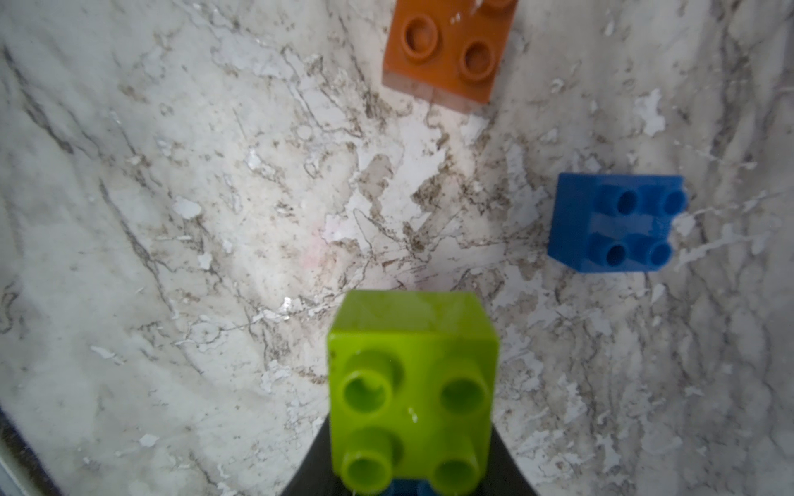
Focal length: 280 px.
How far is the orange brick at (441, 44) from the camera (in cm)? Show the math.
Real size: about 3.0 cm
Opposite edges: (390, 32), (501, 58)
Size in pixels = sqrt((501 - 390)^2 + (58 - 32)^2) = 114 px
Distance = focal length * real size / size in pixels = 280 * 3.0 / 114 = 7.4 cm
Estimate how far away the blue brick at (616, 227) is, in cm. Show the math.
Real size: about 3.0 cm
Opposite edges: (616, 271), (618, 175)
Size in pixels = sqrt((618 - 616)^2 + (271 - 175)^2) = 96 px
Distance = focal length * real size / size in pixels = 280 * 3.0 / 96 = 8.8 cm
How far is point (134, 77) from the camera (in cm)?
8.7
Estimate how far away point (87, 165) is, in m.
0.093
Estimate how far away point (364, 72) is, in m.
0.093
